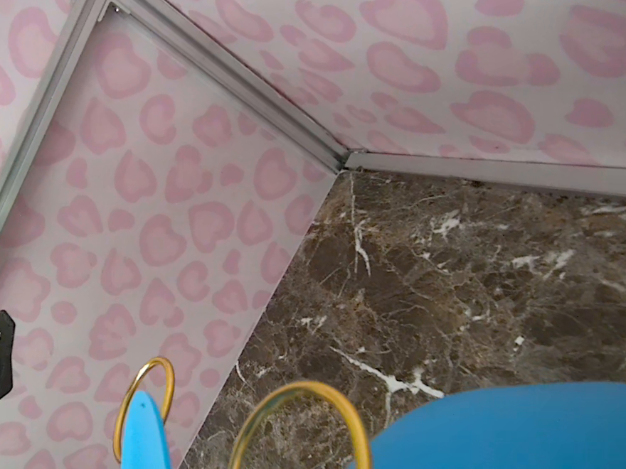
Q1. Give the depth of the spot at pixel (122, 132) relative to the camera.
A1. The camera is separated from the spot at pixel (122, 132) by 61.6 cm.

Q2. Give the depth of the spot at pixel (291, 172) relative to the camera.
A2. The camera is separated from the spot at pixel (291, 172) by 76.5 cm.

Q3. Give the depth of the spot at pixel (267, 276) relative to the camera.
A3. The camera is separated from the spot at pixel (267, 276) by 77.7 cm.

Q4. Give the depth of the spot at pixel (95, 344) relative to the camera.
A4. The camera is separated from the spot at pixel (95, 344) by 64.3 cm.

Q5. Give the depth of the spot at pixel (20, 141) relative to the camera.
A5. The camera is separated from the spot at pixel (20, 141) by 51.3 cm.

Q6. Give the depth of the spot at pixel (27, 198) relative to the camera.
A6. The camera is separated from the spot at pixel (27, 198) by 56.1 cm.

